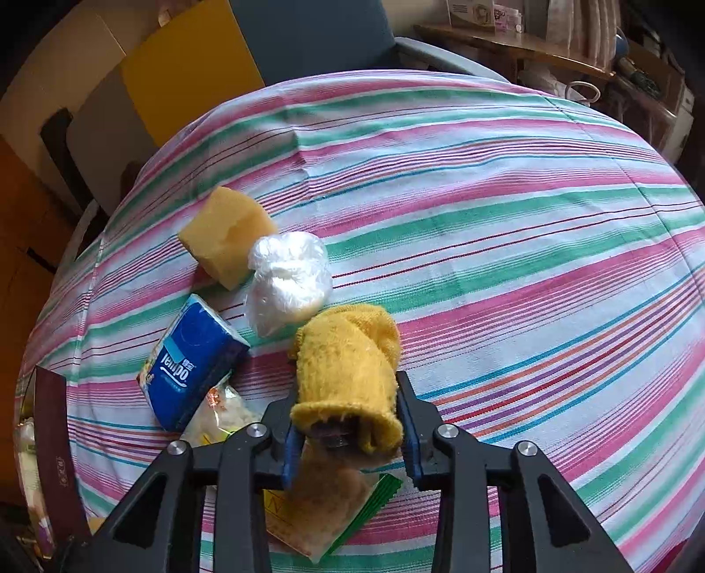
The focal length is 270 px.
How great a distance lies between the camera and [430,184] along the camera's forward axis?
0.572 feet

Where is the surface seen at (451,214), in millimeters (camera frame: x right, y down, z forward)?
(66, -60, 160)

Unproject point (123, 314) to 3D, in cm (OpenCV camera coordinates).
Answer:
(-22.6, 0.7, 19.8)

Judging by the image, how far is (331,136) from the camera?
21.9cm

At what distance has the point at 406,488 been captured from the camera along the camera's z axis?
0.103m

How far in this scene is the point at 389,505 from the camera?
0.331 ft

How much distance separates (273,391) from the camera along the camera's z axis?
13.9cm

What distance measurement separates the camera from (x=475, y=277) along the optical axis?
0.140 metres

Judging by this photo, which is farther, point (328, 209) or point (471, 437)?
point (328, 209)

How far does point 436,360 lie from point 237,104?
31.1 cm

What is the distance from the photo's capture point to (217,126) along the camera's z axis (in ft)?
0.703

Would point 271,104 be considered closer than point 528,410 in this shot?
No

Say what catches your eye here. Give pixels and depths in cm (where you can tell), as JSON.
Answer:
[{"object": "blue tissue pack", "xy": [193, 361], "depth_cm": 12.8}, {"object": "wooden shelf", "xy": [506, 39]}, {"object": "rolled yellow cloth", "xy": [347, 370], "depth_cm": 7.8}]

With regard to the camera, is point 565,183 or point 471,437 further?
point 565,183

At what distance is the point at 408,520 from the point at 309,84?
1.213 feet

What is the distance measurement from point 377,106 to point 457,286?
21.4 centimetres

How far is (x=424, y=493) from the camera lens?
3.92 inches
